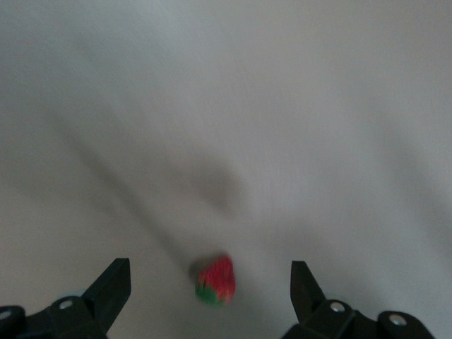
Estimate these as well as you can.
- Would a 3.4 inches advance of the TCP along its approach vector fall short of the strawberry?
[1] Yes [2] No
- [2] No
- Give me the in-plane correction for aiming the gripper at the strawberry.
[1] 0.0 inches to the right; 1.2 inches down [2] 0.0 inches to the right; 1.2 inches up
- [1] 0.0 inches to the right; 1.2 inches down
